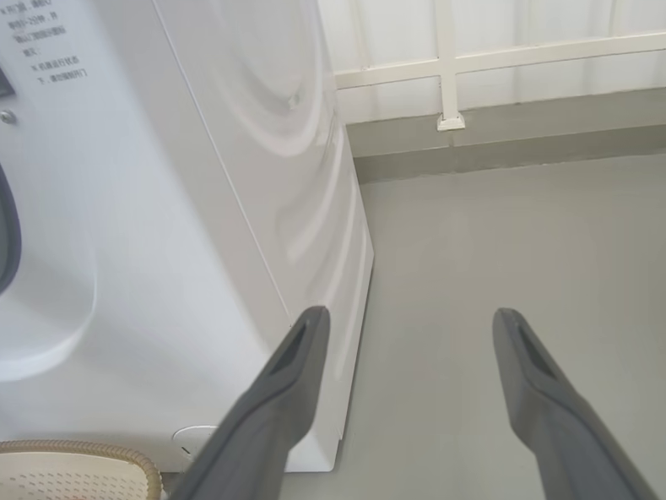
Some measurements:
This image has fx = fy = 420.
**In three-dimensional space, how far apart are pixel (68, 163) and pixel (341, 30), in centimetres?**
98.1

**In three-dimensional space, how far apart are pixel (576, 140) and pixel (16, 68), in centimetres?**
102.4

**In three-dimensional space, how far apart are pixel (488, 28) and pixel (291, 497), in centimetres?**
107.9

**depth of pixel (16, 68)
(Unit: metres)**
0.243

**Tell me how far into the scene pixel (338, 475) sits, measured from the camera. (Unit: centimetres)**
48.7

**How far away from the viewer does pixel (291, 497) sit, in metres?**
0.482

